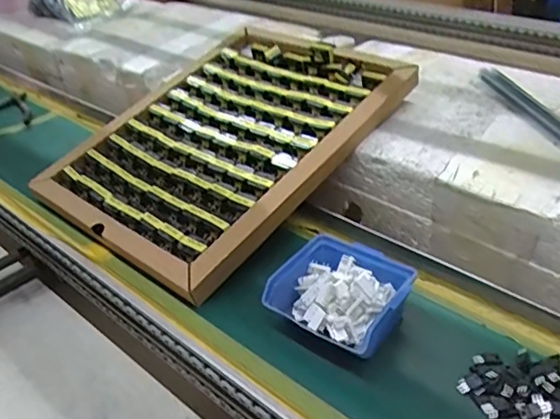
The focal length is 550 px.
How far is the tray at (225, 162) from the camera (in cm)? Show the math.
Endpoints: (174, 294), (407, 63)
Physical size ~ 38.7 cm
Size in pixels = sqrt((407 - 174)**2 + (294 - 63)**2) = 328 px
Distance = focal length * physical size / size in pixels = 550 * 38.7 / 328 = 64.9 cm
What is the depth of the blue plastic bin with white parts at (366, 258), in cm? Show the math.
Endpoints: (280, 266), (397, 324)
Physical size ~ 11.3 cm
Size in pixels = sqrt((397 - 280)**2 + (324 - 266)**2) = 131 px
Distance = focal length * physical size / size in pixels = 550 * 11.3 / 131 = 47.4 cm
